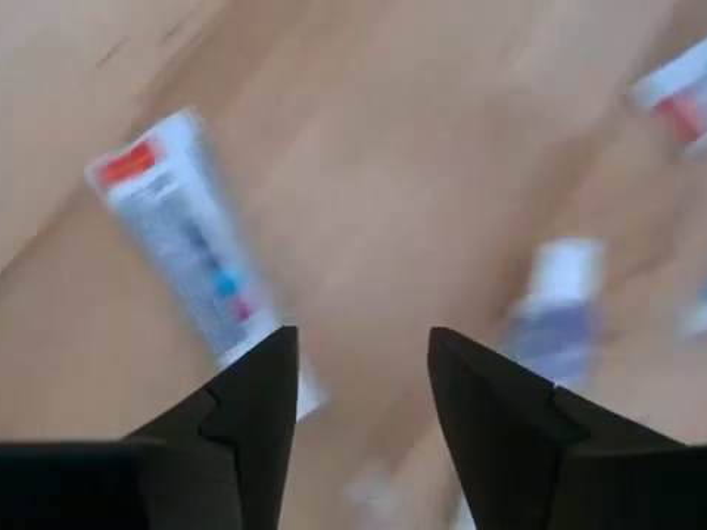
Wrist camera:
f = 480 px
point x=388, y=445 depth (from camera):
15.6 cm.
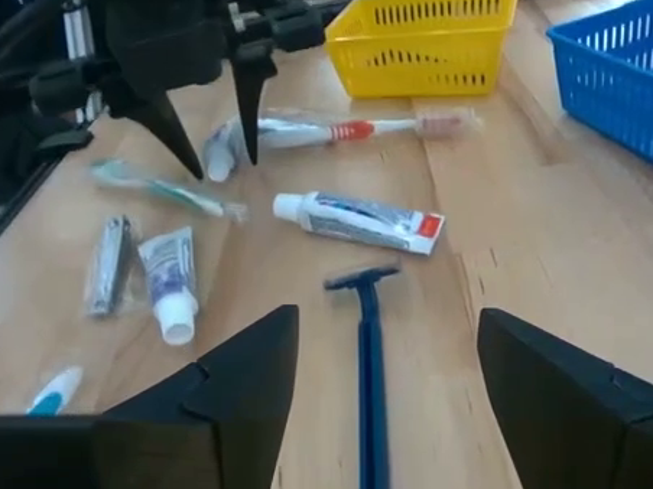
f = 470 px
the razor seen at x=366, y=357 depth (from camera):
21.1 cm.
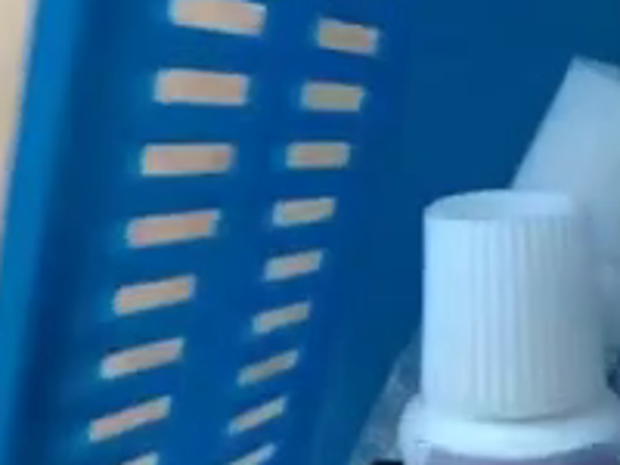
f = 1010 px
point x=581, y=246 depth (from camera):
9.3 cm.
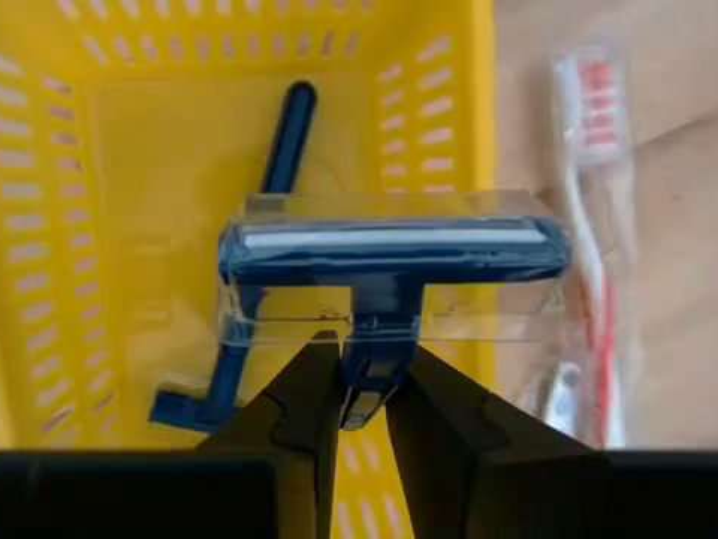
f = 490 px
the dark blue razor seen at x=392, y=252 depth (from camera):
6.2 cm.
